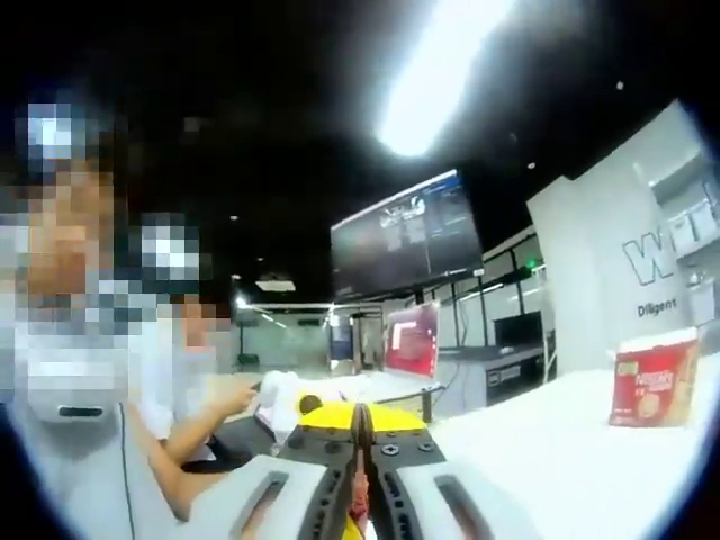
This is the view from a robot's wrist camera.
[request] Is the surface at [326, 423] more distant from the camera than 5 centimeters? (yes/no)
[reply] Yes
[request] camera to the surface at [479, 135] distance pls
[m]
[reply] From the lens, the surface at [479, 135] is about 1.58 meters away.
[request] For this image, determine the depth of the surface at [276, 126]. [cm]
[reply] From where the picture was taken, the surface at [276, 126] is about 151 centimeters away.
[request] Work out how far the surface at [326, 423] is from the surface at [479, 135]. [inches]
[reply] The surface at [479, 135] lies at a distance from the surface at [326, 423] of about 91 inches.
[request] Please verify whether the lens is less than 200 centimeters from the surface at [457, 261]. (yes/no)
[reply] Yes
